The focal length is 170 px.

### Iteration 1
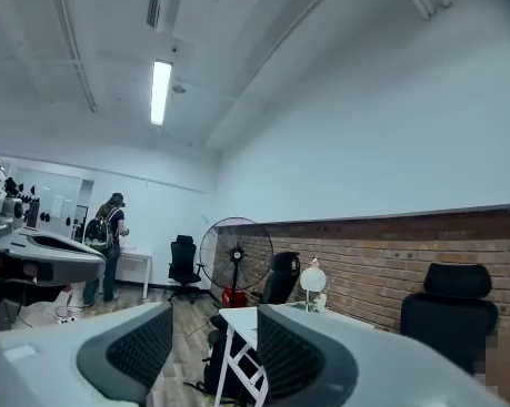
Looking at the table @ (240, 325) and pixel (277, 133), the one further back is pixel (277, 133).
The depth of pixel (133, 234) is 257 centimetres.

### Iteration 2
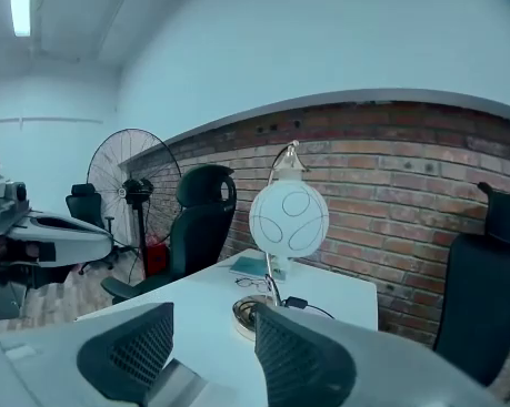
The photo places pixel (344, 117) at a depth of 65 centimetres.
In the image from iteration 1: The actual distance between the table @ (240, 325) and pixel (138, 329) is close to 93 centimetres.
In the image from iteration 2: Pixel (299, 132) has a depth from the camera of 76 centimetres.

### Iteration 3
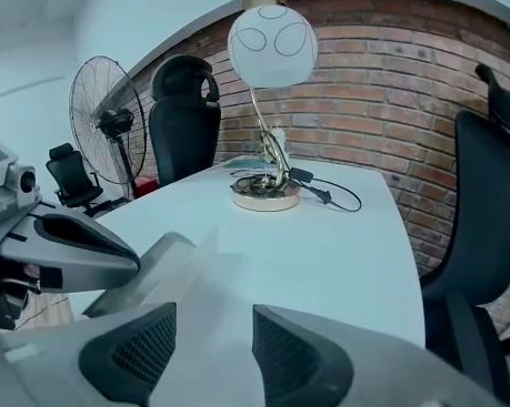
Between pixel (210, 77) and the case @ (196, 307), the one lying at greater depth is pixel (210, 77).
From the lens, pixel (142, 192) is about 122 centimetres away.

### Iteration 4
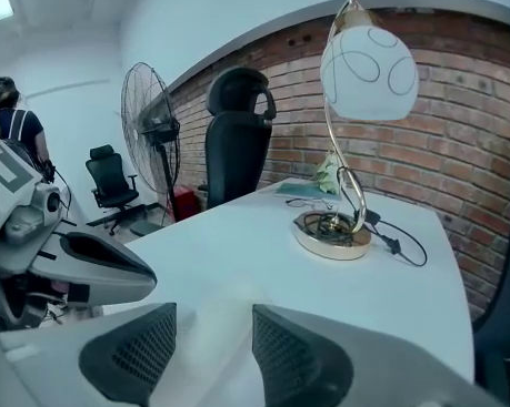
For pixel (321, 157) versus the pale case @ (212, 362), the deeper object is pixel (321, 157).
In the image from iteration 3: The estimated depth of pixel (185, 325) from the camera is 12 centimetres.
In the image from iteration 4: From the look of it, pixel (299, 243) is 32 centimetres from the camera.
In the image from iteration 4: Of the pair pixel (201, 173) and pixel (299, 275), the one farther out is pixel (201, 173).
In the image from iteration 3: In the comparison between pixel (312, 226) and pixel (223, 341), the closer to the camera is pixel (223, 341).
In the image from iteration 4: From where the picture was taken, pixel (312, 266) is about 26 centimetres away.
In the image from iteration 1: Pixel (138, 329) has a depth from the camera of 5 centimetres.
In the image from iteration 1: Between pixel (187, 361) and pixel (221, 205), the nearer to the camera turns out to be pixel (187, 361).
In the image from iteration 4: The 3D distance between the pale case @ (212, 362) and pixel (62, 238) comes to 18 centimetres.
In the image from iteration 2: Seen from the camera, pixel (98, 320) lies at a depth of 4 centimetres.
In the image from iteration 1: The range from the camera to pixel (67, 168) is 198 centimetres.
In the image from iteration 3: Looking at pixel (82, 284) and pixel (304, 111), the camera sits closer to pixel (82, 284).
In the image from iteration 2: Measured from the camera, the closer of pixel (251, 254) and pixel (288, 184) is pixel (288, 184).
